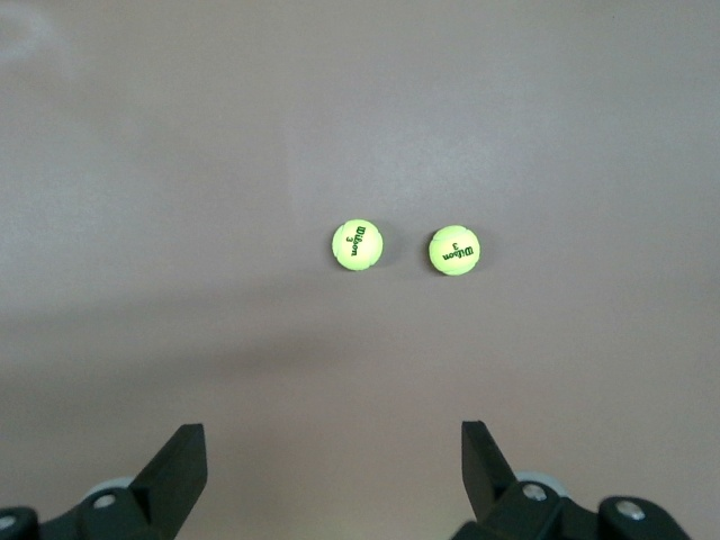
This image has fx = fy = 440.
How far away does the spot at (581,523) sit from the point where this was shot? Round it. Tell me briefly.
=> The depth of the spot at (581,523) is 0.10 m.
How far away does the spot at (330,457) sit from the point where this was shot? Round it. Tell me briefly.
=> The depth of the spot at (330,457) is 0.67 m.
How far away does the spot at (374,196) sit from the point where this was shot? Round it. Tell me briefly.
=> The depth of the spot at (374,196) is 0.62 m.
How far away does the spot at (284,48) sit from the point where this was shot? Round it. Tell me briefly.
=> The depth of the spot at (284,48) is 0.59 m.
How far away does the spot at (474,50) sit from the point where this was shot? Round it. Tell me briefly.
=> The depth of the spot at (474,50) is 0.60 m.
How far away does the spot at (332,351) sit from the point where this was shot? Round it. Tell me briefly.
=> The depth of the spot at (332,351) is 0.65 m.
